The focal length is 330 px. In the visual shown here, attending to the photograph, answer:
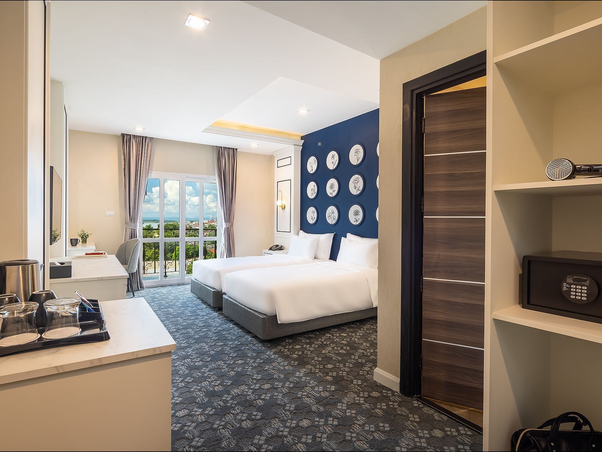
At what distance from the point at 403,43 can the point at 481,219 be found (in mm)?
1524

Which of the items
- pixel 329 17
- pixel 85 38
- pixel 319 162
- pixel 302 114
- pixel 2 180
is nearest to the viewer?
pixel 329 17

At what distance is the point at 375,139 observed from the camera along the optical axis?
183 inches

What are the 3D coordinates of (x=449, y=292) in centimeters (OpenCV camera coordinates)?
(90, 41, 200)

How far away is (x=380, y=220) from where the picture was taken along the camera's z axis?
90.4 inches

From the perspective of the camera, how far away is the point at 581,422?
114 centimetres

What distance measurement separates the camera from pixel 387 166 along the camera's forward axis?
221 centimetres

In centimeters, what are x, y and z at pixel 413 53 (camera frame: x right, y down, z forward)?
(69, -106, 201)

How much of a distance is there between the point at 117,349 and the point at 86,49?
1.08 m

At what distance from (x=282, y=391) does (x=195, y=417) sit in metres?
0.57

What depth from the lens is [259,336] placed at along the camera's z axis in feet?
10.3

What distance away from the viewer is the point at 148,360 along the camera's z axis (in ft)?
3.46

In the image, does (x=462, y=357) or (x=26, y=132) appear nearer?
(x=26, y=132)

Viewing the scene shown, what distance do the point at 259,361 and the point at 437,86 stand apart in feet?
7.75

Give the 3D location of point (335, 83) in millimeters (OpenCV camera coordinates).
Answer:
(354, -1472, 3414)

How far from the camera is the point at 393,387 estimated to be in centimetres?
219

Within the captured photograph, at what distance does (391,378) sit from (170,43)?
222 cm

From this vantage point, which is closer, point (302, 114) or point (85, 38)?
point (85, 38)

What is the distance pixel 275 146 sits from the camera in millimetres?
6211

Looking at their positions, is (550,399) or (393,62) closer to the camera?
(550,399)

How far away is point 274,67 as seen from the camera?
2.75 m

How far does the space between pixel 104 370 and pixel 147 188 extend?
209 inches

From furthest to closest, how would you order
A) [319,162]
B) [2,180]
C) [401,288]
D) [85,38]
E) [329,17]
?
[319,162] > [401,288] > [2,180] > [85,38] > [329,17]
